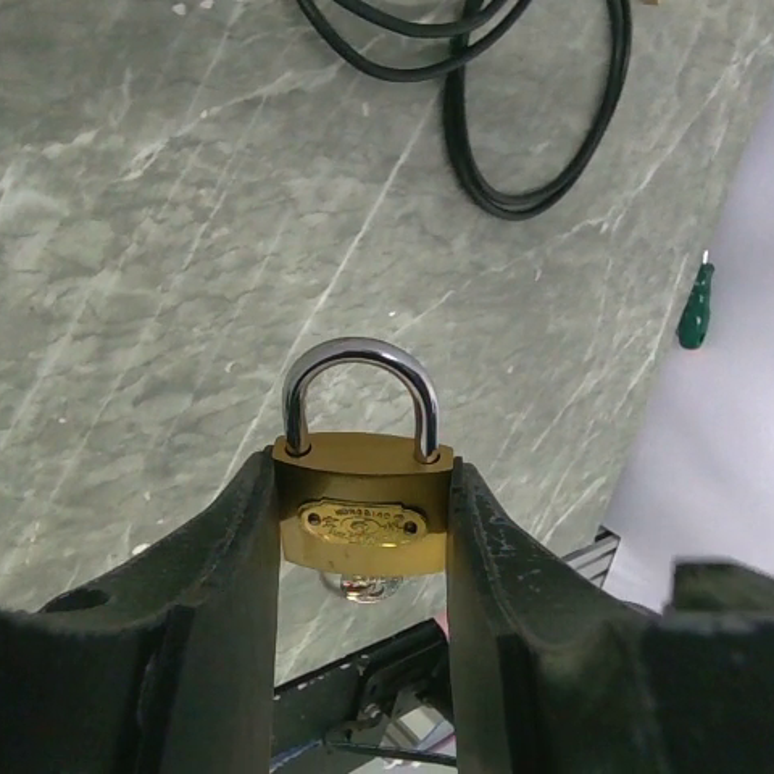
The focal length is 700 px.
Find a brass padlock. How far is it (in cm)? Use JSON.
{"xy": [363, 482], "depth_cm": 13.5}
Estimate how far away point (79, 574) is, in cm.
30.6
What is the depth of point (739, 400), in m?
0.679
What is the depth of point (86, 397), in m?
0.274
